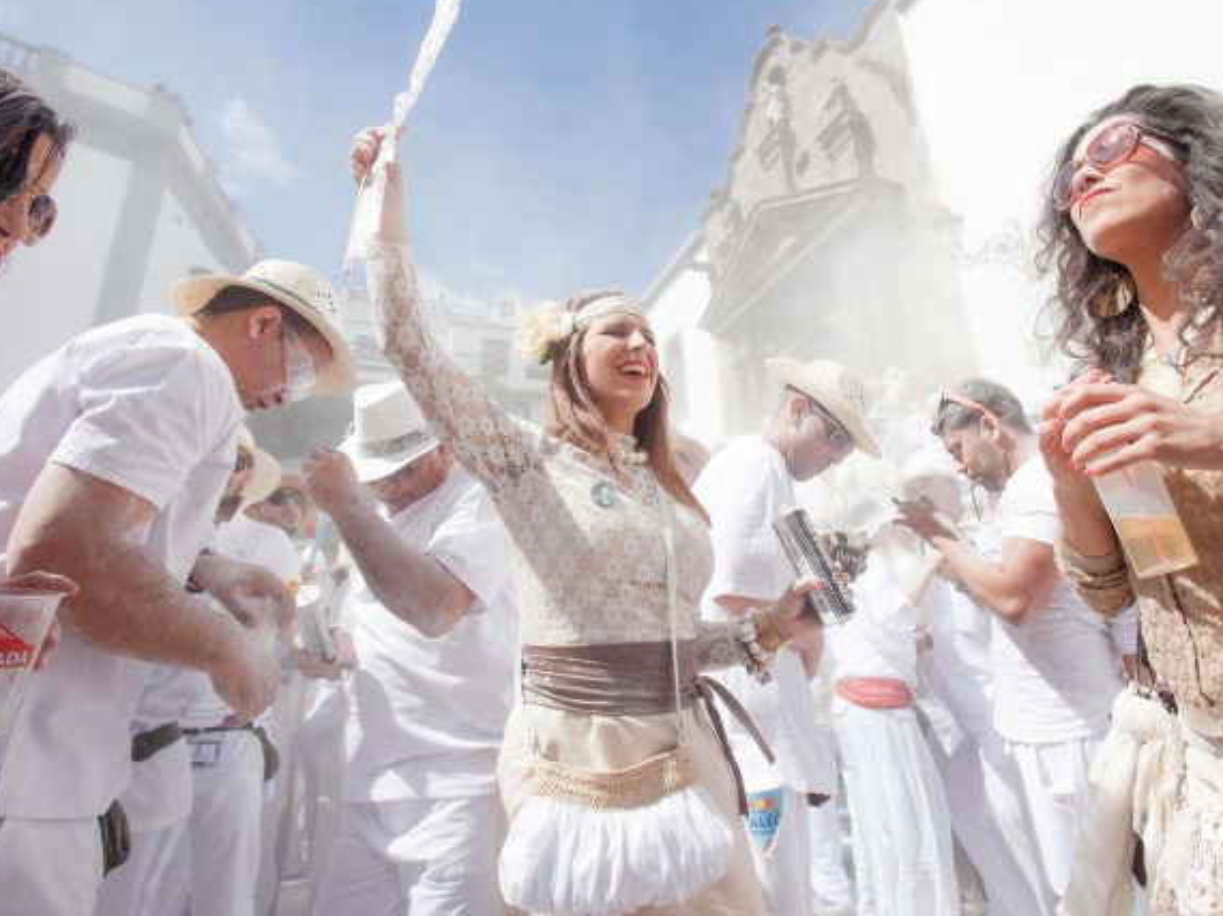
How far off is the spot at <567, 505> from whoever took this picture?
=> 101.7 cm.
What's the camera depth reading for the dark sunglasses @ <1103, 155>?
=> 94.1 cm.
Please tell me the depth of the spot at <374, 166> as seen from the camera.
=> 105.9 cm.
